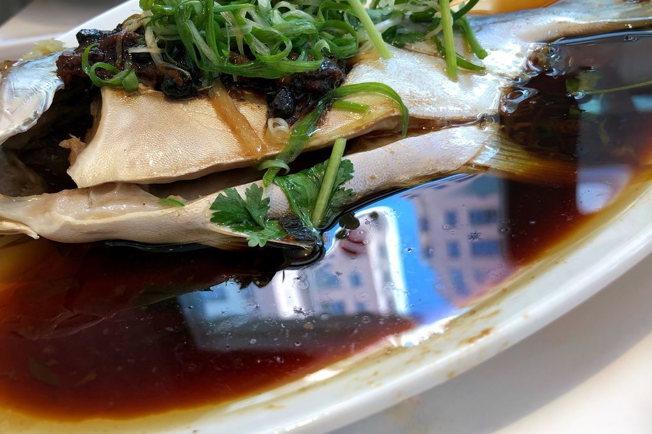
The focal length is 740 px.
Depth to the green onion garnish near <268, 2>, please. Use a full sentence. Seen from the camera, the green onion garnish near <268, 2> lies at a depth of 28.6cm.
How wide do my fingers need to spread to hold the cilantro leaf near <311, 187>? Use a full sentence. The span of the cilantro leaf near <311, 187> from edge to edge is 2.5cm.
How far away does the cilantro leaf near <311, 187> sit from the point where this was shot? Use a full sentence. Seen from the camera, the cilantro leaf near <311, 187> lies at a depth of 28.3cm.
